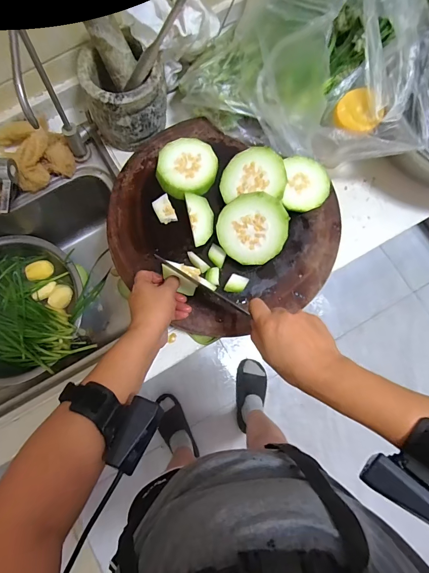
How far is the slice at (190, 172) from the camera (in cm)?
54.5
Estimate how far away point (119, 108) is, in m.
0.503
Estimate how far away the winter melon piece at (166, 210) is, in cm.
53.8
